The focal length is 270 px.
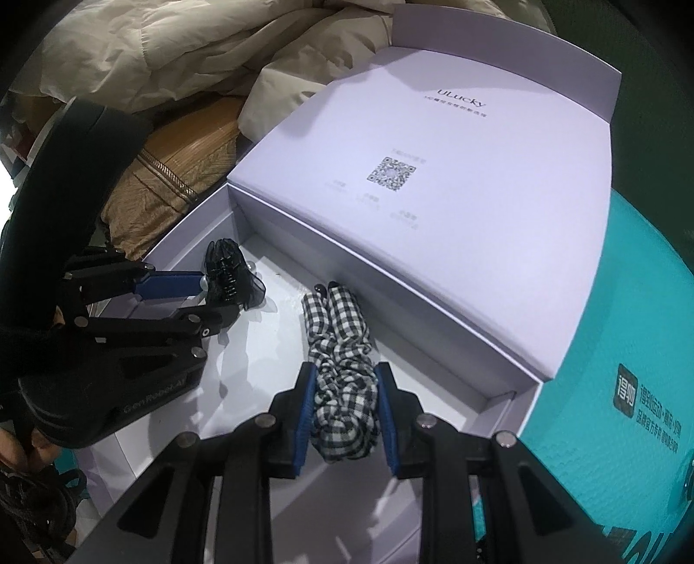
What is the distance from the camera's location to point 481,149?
0.373 ft

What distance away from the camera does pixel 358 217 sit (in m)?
0.12

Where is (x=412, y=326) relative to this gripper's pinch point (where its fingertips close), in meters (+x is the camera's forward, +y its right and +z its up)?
(0.002, 0.033, 0.024)

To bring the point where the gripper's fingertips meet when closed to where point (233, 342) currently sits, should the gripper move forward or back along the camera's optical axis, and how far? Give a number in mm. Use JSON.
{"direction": "forward", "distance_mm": 39}

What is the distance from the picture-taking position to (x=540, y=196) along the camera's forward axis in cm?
9.8

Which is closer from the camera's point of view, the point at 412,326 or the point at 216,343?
the point at 412,326

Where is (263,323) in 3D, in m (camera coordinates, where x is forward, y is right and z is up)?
(0.173, -0.054, -0.015)

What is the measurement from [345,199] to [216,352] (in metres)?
0.13

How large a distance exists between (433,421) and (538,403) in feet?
0.38

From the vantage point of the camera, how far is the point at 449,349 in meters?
0.12

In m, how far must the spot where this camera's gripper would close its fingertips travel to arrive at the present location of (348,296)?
0.04

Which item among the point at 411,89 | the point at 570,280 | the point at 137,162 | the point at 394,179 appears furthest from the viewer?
the point at 137,162

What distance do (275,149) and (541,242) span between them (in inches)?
6.65

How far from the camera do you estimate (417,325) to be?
0.415 feet

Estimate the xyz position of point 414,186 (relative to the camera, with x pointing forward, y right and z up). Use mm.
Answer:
(118, 34, 55)

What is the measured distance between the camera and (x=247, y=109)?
0.649ft

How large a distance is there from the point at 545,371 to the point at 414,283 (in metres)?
0.07

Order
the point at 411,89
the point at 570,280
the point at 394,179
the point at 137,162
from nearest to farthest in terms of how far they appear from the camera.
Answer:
the point at 570,280 < the point at 394,179 < the point at 411,89 < the point at 137,162

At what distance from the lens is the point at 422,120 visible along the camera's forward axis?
13.0 cm

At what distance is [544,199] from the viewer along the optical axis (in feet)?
0.32

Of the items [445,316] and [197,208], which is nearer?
[445,316]

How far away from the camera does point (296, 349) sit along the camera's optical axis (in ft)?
0.53

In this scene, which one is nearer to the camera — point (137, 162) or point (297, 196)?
point (297, 196)

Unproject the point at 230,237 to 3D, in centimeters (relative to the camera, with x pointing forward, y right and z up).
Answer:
(19.5, -8.9, 5.0)

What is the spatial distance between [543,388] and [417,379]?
0.09m

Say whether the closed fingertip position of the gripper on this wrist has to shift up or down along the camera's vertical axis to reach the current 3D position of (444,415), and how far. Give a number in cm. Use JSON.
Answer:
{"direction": "down", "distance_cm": 2.7}

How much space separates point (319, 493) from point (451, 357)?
0.10 meters
